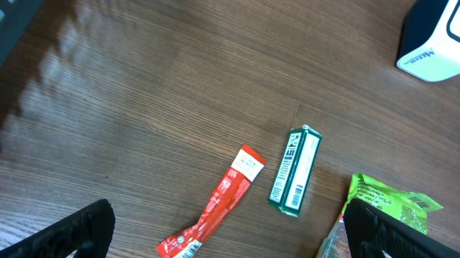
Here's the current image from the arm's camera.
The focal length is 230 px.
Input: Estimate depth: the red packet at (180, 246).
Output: 238 mm
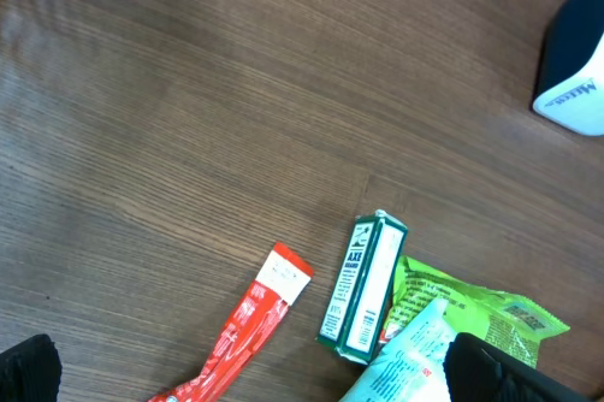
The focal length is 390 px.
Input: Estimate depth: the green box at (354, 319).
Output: 249 mm
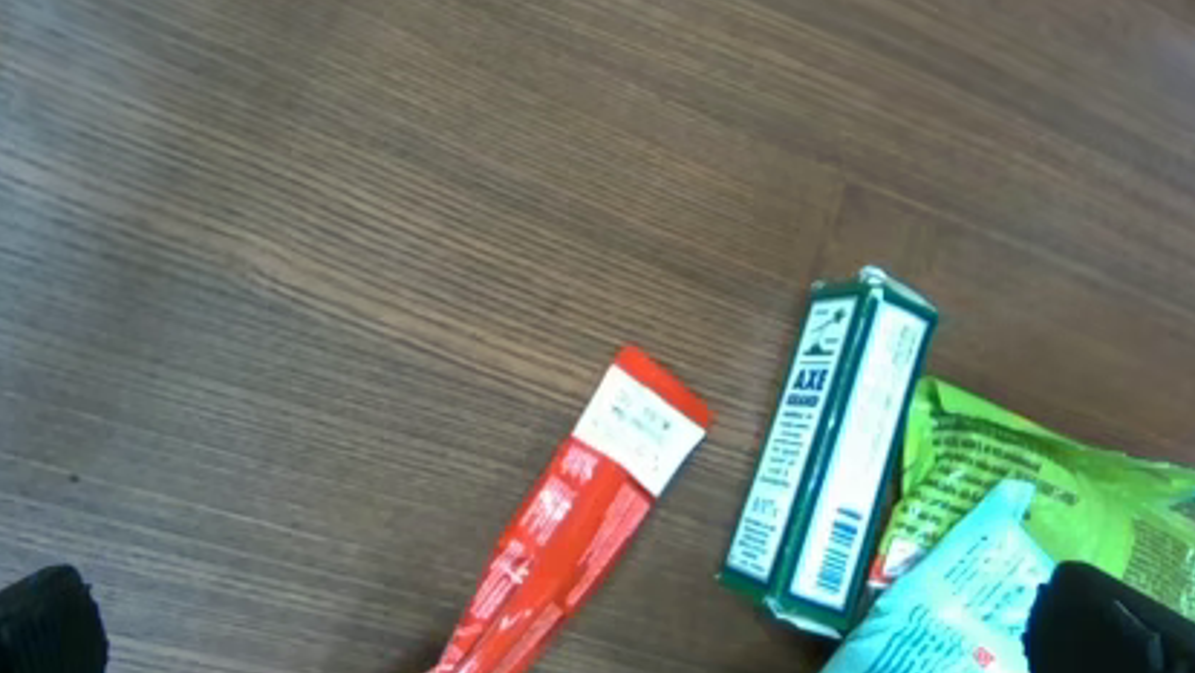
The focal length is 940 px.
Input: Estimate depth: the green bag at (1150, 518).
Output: 277 mm
